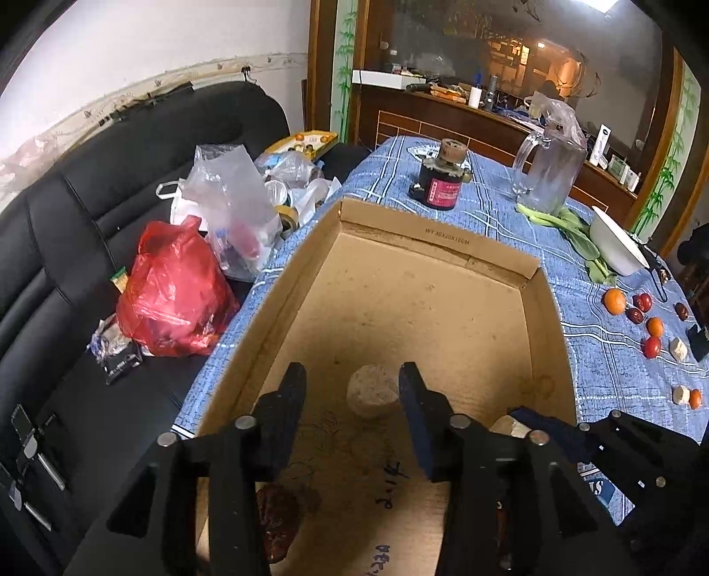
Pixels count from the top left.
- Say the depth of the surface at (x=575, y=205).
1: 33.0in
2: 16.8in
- 2
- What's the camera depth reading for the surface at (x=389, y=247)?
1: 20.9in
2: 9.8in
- 2
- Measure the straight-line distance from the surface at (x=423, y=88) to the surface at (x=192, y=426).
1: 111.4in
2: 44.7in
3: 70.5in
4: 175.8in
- 2
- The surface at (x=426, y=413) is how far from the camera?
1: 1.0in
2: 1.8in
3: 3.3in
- 3
